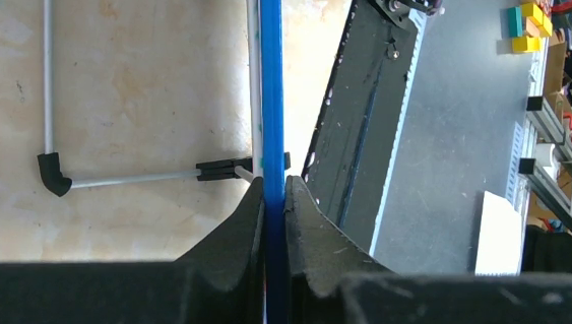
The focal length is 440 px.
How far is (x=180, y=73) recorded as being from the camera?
0.999ft

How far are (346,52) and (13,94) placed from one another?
0.984 ft

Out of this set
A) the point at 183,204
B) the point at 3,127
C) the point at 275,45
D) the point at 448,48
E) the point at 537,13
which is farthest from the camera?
the point at 537,13

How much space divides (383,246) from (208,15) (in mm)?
307

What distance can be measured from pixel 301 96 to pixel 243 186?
100 mm

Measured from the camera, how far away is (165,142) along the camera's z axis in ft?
0.979

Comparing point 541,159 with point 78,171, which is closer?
point 78,171

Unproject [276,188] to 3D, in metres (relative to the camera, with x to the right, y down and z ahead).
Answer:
(-0.003, 0.007, 0.119)

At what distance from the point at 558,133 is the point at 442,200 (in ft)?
1.505

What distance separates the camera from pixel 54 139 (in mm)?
247

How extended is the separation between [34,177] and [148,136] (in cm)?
7.3

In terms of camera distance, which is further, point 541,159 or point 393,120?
point 541,159

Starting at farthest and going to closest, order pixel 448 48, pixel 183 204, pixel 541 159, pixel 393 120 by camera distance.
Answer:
pixel 541 159 → pixel 448 48 → pixel 393 120 → pixel 183 204

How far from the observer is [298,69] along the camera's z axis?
0.388m

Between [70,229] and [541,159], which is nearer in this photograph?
[70,229]

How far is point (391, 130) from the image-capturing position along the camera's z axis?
492mm

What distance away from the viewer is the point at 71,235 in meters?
0.258

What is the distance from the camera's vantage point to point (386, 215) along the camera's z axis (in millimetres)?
487

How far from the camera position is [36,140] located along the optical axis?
24.1 cm

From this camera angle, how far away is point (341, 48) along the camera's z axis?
0.431 metres

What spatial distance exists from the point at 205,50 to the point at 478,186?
50.3 centimetres

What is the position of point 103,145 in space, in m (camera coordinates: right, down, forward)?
(-0.113, -0.010, 0.268)

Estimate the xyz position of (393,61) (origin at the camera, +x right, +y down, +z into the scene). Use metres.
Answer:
(0.122, -0.114, 0.492)
